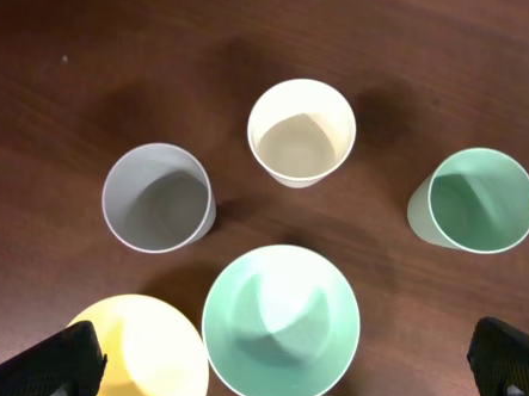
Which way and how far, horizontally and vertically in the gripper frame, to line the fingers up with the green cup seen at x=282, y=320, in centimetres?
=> 0.6 centimetres to the left, 16.8 centimetres down
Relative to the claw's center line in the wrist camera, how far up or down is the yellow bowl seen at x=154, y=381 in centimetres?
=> 21.0 centimetres down
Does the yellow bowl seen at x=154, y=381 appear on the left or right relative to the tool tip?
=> left
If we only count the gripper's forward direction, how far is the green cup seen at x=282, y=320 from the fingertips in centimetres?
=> 18.9 centimetres
